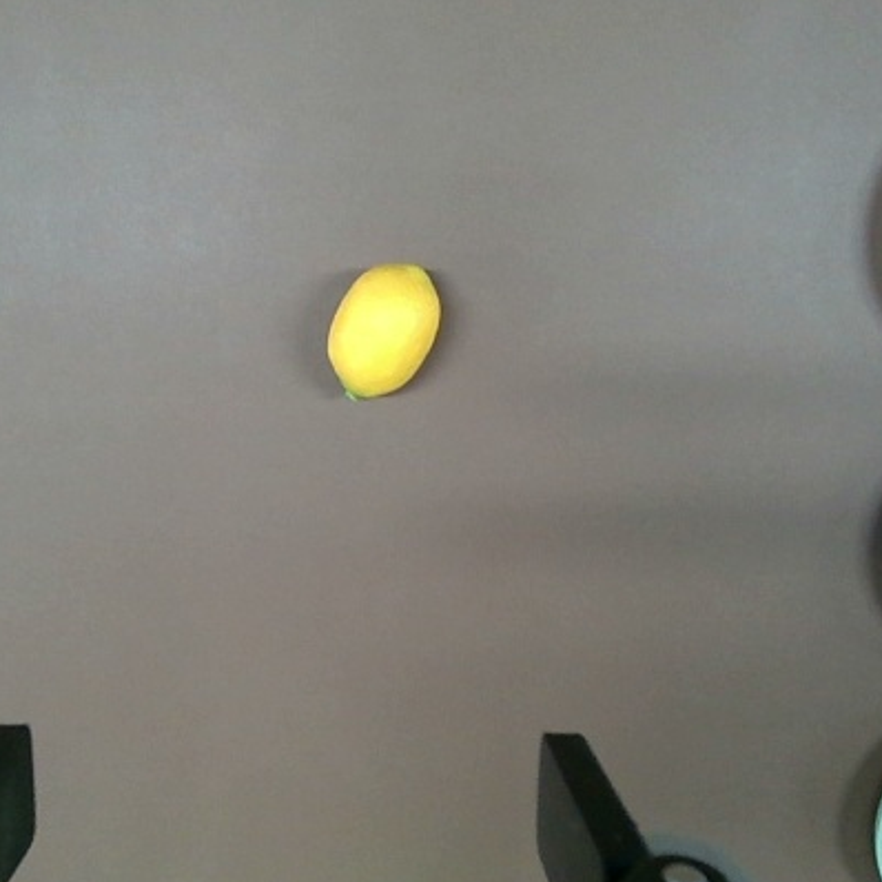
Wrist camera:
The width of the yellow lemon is 68 mm.
